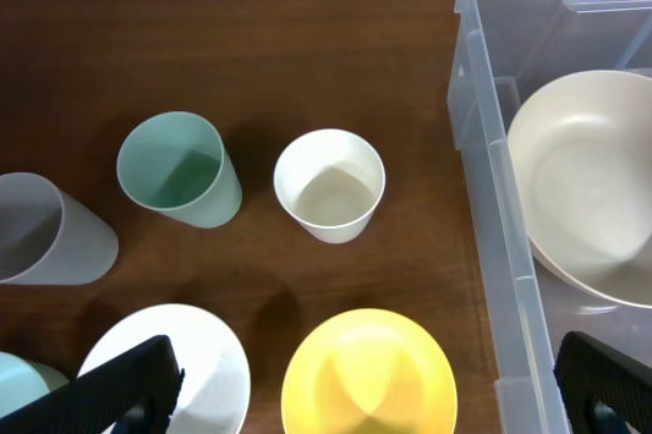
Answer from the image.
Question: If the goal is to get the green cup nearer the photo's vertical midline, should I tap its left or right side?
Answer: left

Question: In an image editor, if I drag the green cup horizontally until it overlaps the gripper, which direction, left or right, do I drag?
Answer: right

